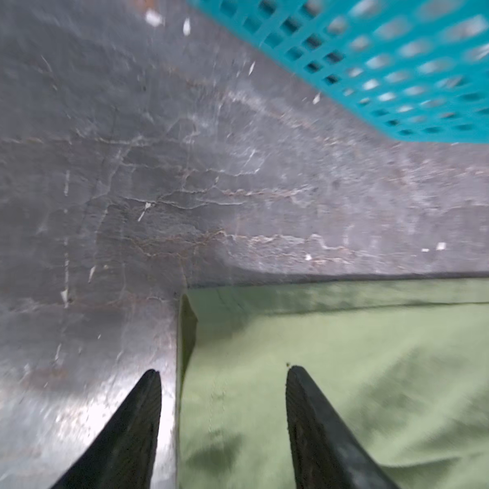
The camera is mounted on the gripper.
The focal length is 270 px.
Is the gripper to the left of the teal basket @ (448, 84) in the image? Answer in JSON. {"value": true}
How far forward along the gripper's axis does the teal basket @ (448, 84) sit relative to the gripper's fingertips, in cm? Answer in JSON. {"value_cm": 5.9}
